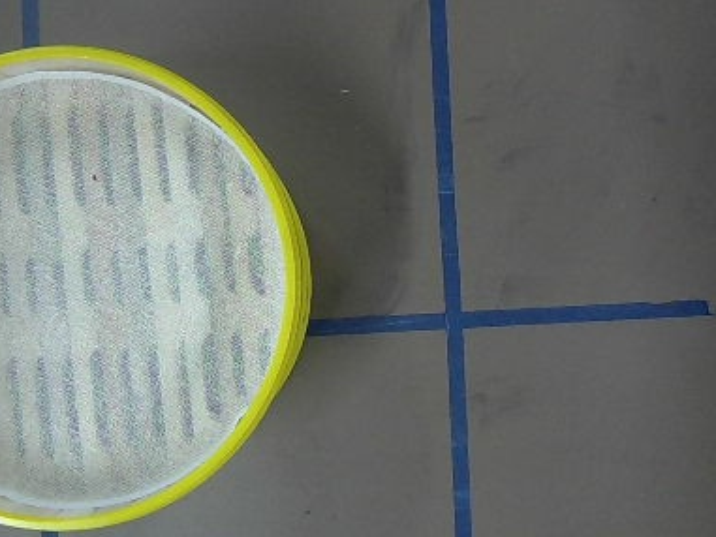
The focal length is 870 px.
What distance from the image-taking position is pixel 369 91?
514 millimetres

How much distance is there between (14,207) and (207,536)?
223 millimetres

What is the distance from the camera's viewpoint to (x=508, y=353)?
1.696 feet

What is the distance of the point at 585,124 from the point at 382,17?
13.7 cm

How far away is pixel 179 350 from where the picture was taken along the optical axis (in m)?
0.431

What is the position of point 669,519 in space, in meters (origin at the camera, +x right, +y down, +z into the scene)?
(0.186, 0.150, 0.519)

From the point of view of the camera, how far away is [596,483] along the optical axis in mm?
518

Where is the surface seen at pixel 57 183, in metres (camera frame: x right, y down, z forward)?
(-0.148, -0.042, 0.428)

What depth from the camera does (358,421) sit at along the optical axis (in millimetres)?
517

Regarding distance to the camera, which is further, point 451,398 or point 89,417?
point 451,398

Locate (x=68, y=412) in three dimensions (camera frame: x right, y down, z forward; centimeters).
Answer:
(-14.2, 7.1, 43.0)

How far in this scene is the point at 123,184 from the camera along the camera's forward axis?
429 millimetres

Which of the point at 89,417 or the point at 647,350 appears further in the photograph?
the point at 647,350

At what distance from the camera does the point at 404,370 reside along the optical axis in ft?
1.695

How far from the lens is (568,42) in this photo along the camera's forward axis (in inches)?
20.29

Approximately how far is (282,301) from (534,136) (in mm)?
193

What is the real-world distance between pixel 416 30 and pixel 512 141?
0.087 meters

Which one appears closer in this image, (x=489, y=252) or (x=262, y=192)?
(x=262, y=192)

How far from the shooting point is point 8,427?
0.430 meters

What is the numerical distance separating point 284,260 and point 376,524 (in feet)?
0.614

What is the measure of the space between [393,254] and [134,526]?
0.728ft
